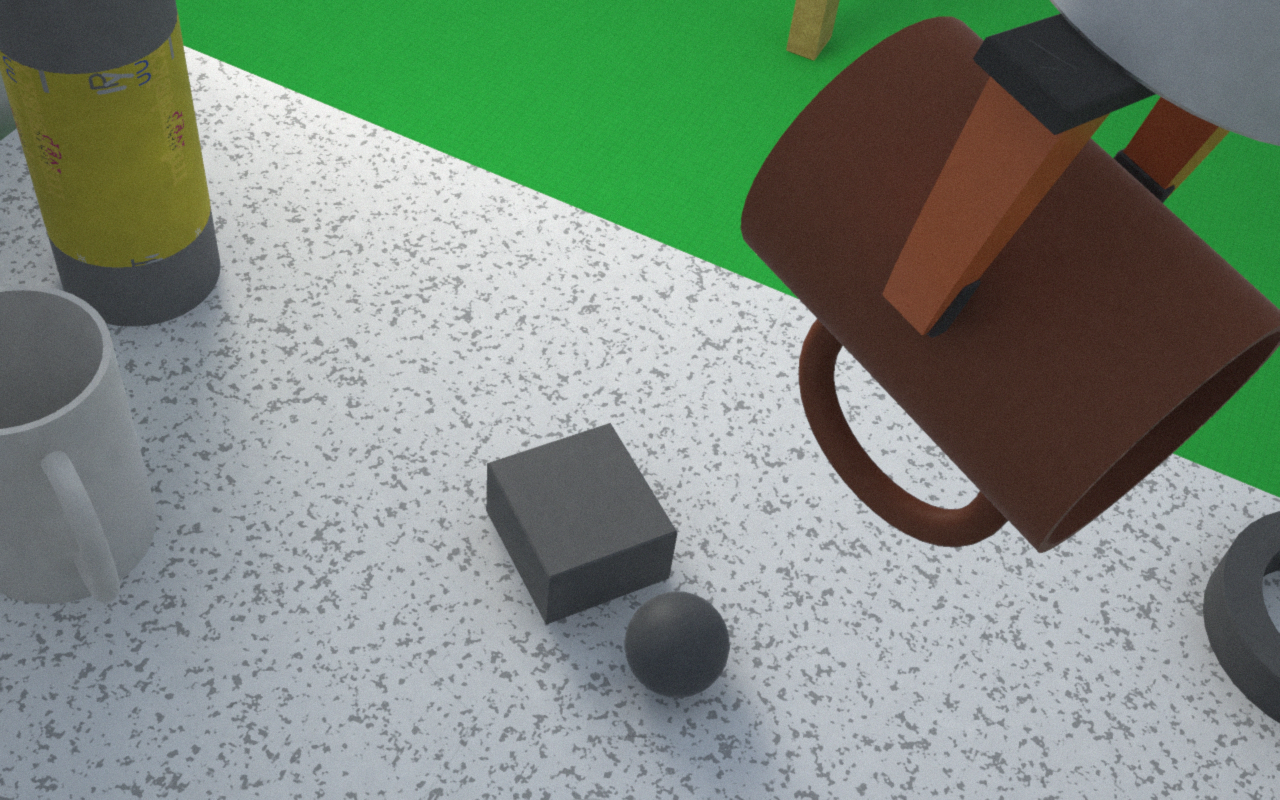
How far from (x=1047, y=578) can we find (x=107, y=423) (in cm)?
40.6

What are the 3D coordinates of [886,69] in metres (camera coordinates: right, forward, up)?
(0.056, 0.344, 0.076)

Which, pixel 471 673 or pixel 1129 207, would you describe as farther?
pixel 471 673

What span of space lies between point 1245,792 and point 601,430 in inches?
12.06

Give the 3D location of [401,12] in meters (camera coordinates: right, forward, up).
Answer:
(-0.309, 1.941, 0.502)

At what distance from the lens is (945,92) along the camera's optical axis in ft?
1.118

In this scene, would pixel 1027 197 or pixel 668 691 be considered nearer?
pixel 1027 197

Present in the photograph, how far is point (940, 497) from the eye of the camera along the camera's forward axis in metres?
0.699

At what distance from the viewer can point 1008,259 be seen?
32.5cm

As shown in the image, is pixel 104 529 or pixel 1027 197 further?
pixel 104 529

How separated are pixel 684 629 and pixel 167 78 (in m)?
0.319

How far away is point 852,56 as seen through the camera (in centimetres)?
196.6

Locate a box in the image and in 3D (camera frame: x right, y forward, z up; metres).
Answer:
(579,522), at (-0.025, 0.627, -0.051)

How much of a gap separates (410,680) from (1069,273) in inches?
14.69

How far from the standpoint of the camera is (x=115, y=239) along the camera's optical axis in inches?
26.75

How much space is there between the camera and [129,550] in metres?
0.626

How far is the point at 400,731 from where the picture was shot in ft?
1.959

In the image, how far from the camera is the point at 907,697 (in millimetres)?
628
